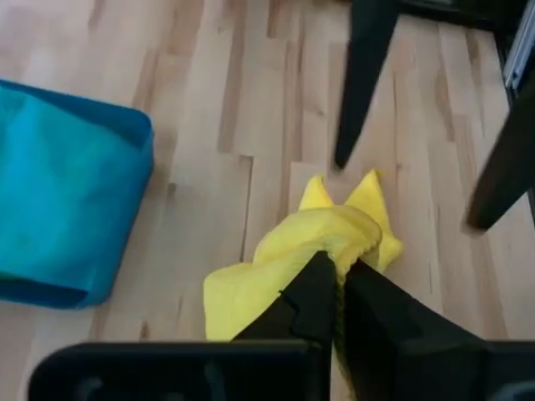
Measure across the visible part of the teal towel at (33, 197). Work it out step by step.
Actual size ~ 14.7 cm
Edges: (1, 272), (69, 114)
Size in the image = sqrt((69 - 1)**2 + (272 - 114)**2) = 172 px
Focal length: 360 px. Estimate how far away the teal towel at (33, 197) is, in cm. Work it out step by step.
Distance from the camera = focal length * actual size / size in the image = 360 * 14.7 / 172 = 30.8 cm
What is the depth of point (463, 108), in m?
0.505
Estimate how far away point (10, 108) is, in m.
0.317
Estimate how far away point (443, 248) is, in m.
0.421
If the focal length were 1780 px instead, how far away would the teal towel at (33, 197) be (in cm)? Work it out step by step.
Distance from the camera = focal length * actual size / size in the image = 1780 * 14.7 / 172 = 152.1 cm
